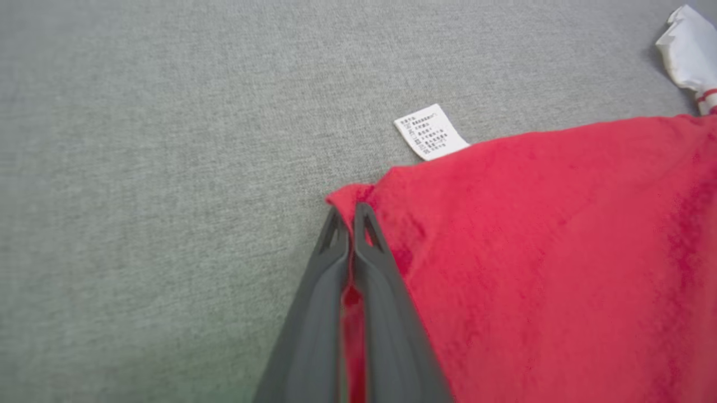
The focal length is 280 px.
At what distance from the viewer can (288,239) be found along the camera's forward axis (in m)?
0.107

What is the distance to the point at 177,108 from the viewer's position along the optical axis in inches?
4.76

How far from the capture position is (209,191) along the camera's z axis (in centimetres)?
11.0

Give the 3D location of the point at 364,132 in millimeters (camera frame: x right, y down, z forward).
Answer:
(3, -29, 127)

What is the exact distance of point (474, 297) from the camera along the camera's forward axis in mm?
106

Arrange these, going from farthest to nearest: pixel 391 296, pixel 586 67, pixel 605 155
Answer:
pixel 586 67, pixel 605 155, pixel 391 296

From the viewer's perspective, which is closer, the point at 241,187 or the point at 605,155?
the point at 241,187

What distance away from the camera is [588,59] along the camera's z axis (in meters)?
0.166

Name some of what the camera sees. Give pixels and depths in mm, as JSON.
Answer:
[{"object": "small white care label", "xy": [429, 131], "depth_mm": 131}]

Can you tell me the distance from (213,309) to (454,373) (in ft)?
0.292

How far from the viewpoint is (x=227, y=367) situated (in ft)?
0.301

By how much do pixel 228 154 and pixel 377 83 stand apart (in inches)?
3.11

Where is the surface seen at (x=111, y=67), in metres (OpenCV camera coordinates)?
(-0.119, -0.061, 0.126)

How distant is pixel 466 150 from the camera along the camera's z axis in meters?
0.130

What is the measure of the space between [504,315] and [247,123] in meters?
0.134

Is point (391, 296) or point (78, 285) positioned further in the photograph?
point (78, 285)

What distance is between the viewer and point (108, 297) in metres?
0.093

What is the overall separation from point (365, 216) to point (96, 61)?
0.153 m
